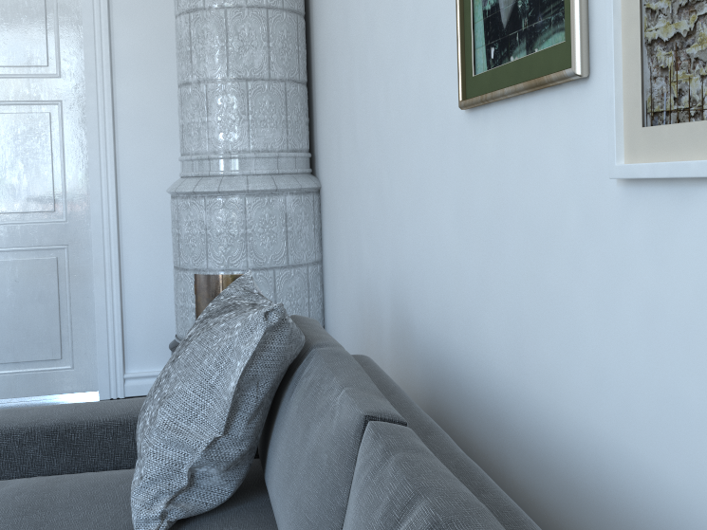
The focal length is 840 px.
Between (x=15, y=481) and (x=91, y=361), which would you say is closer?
(x=15, y=481)

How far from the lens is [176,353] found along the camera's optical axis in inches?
73.2

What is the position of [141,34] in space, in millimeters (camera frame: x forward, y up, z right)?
(4097, 1146, -1053)

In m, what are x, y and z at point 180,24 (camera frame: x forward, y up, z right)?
(3.68, 1.08, -0.77)

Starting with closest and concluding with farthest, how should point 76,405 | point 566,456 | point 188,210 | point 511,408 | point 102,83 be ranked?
point 566,456 → point 511,408 → point 76,405 → point 188,210 → point 102,83

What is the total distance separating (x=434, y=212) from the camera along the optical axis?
207cm

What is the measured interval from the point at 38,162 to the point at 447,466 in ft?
10.9

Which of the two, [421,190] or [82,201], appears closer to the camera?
[421,190]

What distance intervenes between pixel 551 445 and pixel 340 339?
211 cm

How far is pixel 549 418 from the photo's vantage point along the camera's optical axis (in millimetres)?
1458

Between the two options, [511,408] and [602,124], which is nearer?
[602,124]

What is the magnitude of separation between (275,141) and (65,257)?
131 centimetres

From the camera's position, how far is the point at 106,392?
13.8 ft

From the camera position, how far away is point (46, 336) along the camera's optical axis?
4215 mm

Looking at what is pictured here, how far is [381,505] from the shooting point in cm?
106

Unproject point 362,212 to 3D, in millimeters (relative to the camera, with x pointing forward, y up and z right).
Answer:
(2945, 185, 30)

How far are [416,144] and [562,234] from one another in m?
0.90

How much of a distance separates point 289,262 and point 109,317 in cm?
109

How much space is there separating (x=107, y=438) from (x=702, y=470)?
1.54 meters

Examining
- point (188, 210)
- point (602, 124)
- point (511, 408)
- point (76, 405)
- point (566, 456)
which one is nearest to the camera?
point (602, 124)

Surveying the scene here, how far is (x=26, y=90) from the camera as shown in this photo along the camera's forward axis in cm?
407

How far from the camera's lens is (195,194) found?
143 inches

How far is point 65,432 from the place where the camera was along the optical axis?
6.97ft
